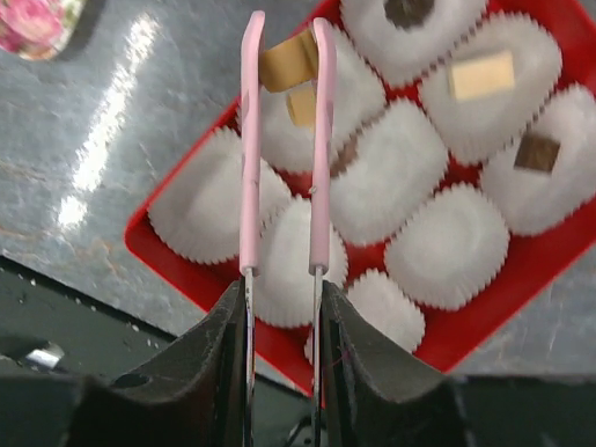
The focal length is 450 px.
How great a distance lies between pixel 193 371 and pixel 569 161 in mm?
300

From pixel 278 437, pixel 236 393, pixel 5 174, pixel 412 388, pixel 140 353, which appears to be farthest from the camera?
pixel 278 437

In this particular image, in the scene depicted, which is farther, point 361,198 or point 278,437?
point 278,437

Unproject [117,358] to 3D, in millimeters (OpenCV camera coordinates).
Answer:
(-133, 99, 329)

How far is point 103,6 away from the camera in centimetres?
26.5

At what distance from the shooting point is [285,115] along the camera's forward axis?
28.1cm

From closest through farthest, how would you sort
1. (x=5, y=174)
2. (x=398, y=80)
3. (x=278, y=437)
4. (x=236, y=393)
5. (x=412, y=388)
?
(x=412, y=388)
(x=236, y=393)
(x=398, y=80)
(x=5, y=174)
(x=278, y=437)

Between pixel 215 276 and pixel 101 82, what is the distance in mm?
141

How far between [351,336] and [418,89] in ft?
0.696

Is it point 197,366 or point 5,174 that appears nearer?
point 197,366

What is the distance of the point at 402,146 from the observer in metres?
0.293

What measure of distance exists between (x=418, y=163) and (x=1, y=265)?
11.43 inches

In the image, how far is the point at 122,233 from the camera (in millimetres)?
304

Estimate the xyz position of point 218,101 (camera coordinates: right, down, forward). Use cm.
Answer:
(-5.0, -7.6, 28.3)

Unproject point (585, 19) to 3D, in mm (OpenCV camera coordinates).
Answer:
(140, -100, 221)

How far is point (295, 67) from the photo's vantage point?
0.152 metres

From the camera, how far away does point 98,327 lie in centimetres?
32.2

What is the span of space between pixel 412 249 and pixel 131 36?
0.734 ft

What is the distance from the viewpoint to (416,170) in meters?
0.292

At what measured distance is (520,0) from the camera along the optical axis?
257mm

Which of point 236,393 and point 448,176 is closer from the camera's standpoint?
point 236,393

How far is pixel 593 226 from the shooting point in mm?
264

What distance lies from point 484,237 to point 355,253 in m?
0.087
